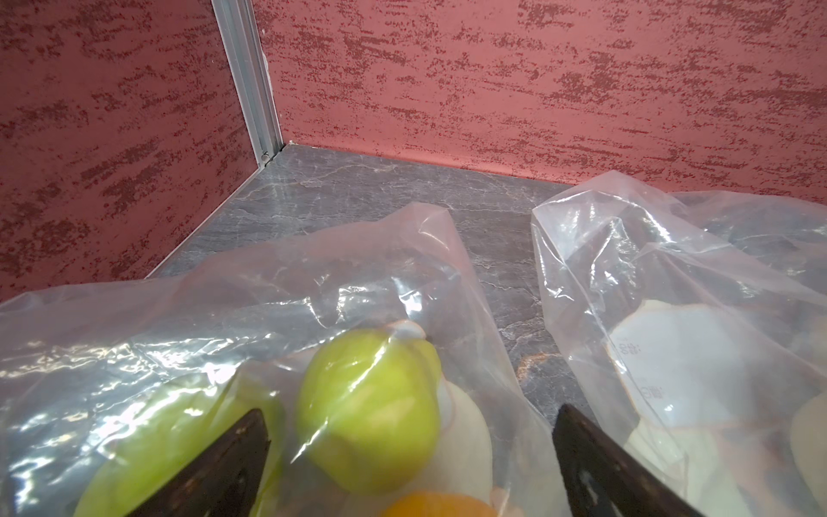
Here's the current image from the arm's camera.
fingers to the green pear forward along the gripper's axis (cm): 2
sideways alignment to the green pear (cm; positive means left): 2
